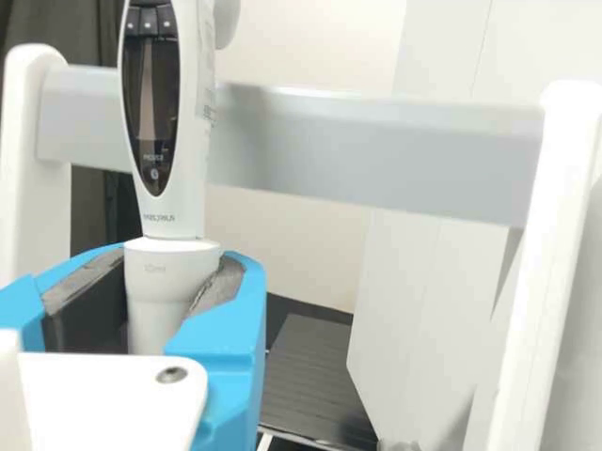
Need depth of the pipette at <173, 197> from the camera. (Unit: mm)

Roughly 113 mm

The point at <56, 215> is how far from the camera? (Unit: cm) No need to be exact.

Roughly 25 cm

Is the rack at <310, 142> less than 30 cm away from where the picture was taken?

Yes

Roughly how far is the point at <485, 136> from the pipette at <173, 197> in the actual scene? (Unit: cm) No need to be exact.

Roughly 13 cm

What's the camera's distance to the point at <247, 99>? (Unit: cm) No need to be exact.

Roughly 20 cm

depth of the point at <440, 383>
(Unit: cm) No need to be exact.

Roughly 32 cm

